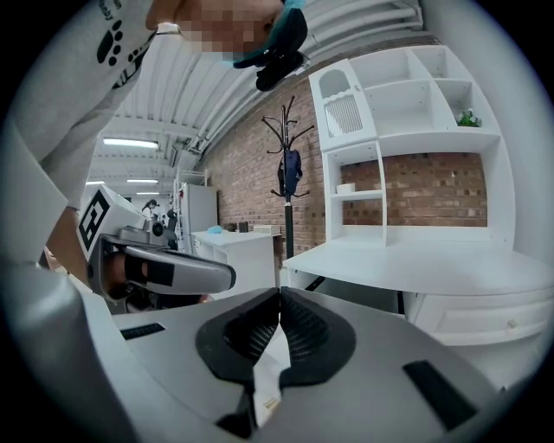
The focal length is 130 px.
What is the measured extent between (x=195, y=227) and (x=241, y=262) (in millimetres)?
1479

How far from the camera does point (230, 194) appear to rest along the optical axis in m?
1.799

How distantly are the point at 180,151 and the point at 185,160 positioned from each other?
25.5cm

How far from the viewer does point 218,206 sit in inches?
81.08

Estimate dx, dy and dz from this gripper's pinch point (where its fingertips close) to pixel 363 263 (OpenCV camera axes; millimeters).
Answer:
(271, 75, 254)

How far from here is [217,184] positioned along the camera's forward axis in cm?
204.7

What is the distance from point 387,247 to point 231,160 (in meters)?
2.018

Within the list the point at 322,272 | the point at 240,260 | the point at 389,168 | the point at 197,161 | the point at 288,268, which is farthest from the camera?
the point at 197,161

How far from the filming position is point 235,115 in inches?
63.27

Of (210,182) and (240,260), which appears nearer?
(240,260)

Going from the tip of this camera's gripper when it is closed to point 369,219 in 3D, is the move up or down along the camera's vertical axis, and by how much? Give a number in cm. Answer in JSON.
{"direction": "up", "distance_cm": 7.5}

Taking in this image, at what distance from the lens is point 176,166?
273.9cm

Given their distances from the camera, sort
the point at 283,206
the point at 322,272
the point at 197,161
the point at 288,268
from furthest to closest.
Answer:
the point at 197,161 > the point at 283,206 > the point at 288,268 > the point at 322,272

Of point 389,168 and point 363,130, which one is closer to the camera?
point 363,130

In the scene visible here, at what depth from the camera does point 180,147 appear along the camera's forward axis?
2.213m

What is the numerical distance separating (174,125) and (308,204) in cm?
293.8

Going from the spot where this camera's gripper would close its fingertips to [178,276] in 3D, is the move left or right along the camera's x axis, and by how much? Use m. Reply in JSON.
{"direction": "left", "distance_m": 0.076}

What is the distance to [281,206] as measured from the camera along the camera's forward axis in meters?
1.247

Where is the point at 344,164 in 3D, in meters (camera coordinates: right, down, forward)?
(0.435, -0.386, 0.781)

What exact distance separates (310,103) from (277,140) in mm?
486

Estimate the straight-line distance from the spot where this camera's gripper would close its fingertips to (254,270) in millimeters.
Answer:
1094

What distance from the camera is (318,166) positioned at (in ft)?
3.230

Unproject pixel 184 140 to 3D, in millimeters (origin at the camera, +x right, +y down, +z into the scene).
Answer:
(-2065, -1791, 2213)

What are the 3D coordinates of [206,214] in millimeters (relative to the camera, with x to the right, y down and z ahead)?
(-1301, -152, 2155)

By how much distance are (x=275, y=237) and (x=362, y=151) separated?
103.1 centimetres

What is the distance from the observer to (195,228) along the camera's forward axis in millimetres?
1969
